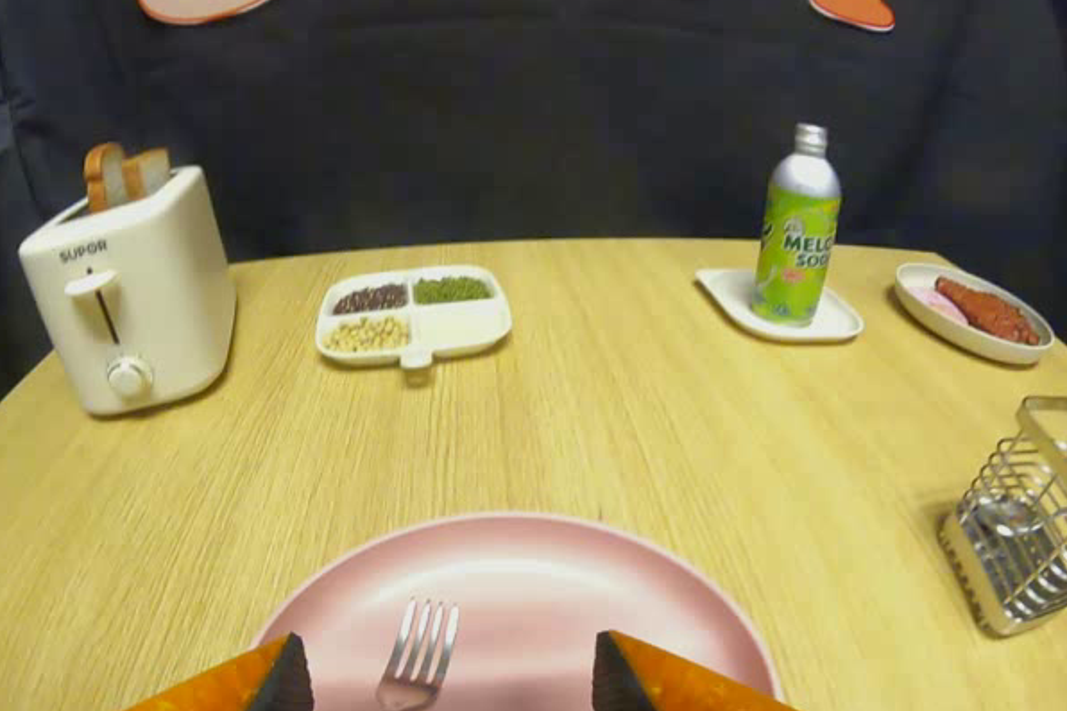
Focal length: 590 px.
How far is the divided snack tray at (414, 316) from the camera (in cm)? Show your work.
Actual span ≈ 16.6 cm
Edge pixels: (316, 331), (510, 308)
Apparent span = √((510 − 316)² + (331 − 308)²) = 195 px
Distance from the camera = focal length × actual span ÷ apparent span = 590 × 16.6 ÷ 195 = 50.2 cm
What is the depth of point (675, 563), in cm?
23.5
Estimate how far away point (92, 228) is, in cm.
32.5
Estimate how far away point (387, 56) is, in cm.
58.8
